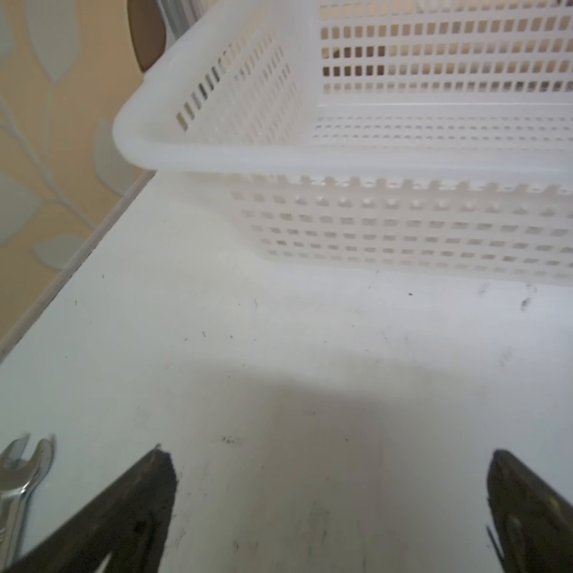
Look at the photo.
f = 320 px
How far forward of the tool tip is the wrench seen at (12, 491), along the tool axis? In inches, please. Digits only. 1.5
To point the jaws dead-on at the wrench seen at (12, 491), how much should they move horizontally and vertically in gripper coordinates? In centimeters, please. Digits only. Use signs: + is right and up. -16.0, -7.2
